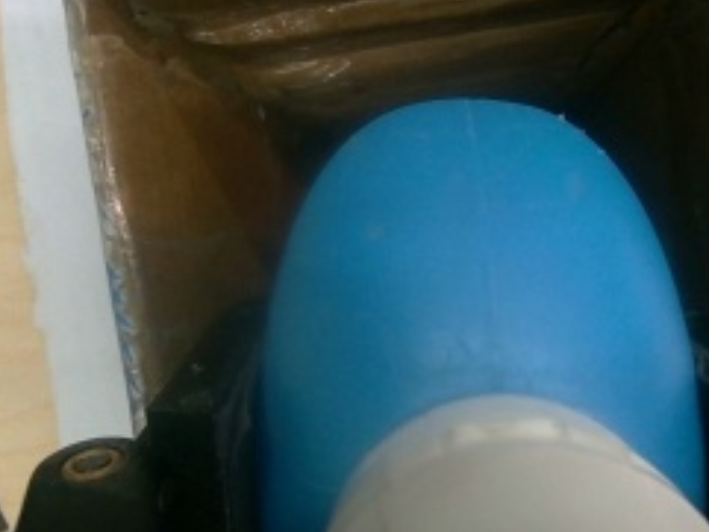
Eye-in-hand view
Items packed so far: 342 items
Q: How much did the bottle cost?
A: Can't tell from the photo.
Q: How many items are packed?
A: 342 items
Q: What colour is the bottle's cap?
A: The cap is white.
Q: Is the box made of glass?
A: No, it's cardboard.
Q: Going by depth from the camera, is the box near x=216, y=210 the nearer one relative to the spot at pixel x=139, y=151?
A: No
